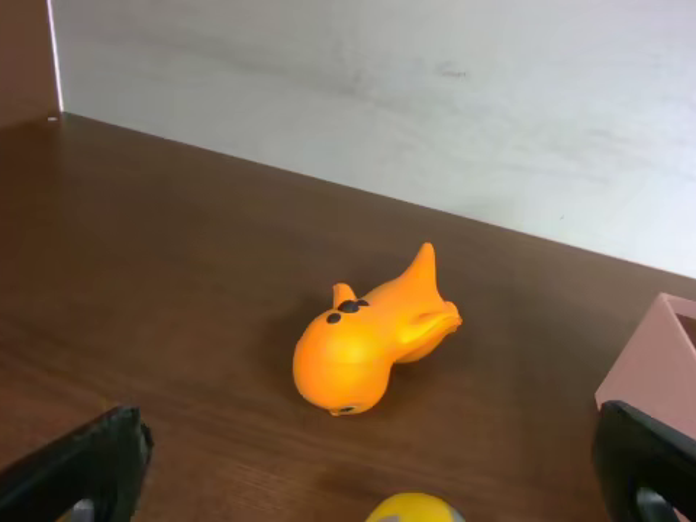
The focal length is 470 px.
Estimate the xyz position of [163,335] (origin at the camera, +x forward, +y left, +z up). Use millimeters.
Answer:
(346, 133, -54)

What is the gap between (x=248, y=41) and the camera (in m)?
0.587

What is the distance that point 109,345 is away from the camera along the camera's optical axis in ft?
1.079

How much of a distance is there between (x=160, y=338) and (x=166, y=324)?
0.054ft

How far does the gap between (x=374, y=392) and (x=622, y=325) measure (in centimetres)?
31.0

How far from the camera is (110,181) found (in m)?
0.536

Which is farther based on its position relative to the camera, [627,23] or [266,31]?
[266,31]

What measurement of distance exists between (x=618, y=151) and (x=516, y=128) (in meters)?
0.122

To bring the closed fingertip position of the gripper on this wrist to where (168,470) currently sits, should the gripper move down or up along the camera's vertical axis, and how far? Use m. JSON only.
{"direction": "down", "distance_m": 0.080}

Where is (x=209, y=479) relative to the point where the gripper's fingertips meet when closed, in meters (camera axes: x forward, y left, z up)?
(0.164, 0.080, -0.085)

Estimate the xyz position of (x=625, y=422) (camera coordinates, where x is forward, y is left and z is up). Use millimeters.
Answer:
(82, -50, -29)

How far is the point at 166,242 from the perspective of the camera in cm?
44.9

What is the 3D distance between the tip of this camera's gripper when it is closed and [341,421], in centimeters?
22.3

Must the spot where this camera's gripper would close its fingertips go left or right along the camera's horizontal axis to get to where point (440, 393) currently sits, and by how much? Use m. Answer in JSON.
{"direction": "right", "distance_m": 0.063}

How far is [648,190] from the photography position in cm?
54.9

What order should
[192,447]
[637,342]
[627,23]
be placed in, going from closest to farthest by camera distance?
[192,447]
[637,342]
[627,23]

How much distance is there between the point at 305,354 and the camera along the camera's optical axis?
0.285 meters

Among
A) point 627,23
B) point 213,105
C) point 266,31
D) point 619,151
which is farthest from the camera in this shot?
point 213,105

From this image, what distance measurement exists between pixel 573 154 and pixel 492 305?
0.239 metres

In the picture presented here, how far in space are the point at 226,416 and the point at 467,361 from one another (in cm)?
18.9

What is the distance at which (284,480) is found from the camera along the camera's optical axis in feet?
0.870

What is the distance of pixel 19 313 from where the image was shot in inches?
13.44

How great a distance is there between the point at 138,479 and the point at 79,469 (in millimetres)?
21

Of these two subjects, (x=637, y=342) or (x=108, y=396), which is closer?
(x=108, y=396)

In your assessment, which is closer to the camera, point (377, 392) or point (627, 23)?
point (377, 392)

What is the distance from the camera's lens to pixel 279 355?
34.7 centimetres

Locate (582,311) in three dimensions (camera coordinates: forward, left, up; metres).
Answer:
(0.468, -0.240, -0.051)
